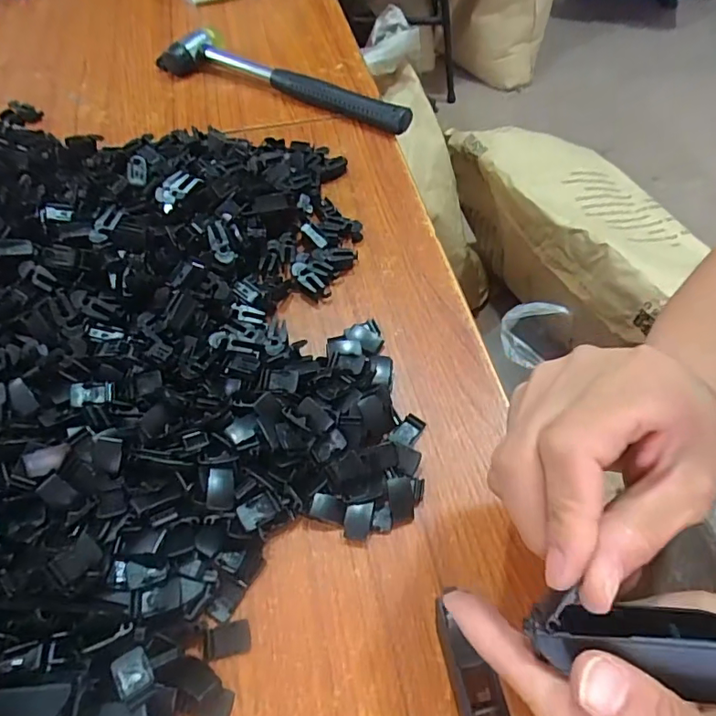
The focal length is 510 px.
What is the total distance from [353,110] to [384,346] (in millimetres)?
230

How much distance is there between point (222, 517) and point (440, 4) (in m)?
1.738

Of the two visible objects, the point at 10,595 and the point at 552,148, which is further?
the point at 552,148

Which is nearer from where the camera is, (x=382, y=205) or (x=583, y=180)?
(x=382, y=205)

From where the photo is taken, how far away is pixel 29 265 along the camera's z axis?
0.296 meters

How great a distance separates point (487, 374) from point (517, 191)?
0.616 meters

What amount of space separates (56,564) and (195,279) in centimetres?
15.8

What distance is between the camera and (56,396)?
0.865 ft

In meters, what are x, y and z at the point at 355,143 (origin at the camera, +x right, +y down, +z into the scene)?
(-0.002, -0.172, 0.412)

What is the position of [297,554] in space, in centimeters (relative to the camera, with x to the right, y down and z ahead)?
(-2.9, 9.3, 24.3)

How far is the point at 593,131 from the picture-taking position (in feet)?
4.596

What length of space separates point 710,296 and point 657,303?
424 millimetres

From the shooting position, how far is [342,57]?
1.606 feet

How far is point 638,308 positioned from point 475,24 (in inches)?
49.61

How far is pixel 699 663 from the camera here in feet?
0.471

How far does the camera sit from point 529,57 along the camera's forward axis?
156.5 centimetres

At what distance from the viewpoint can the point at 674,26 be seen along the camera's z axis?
1.750 meters

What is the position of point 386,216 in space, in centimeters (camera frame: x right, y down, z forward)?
(2.1, -10.1, 36.5)

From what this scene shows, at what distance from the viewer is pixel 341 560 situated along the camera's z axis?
0.793 ft

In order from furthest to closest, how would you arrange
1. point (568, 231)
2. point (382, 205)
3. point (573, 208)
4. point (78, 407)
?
point (573, 208)
point (568, 231)
point (382, 205)
point (78, 407)

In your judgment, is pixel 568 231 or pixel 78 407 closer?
pixel 78 407

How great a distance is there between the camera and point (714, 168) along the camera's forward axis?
4.439 feet

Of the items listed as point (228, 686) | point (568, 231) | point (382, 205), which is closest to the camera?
point (228, 686)
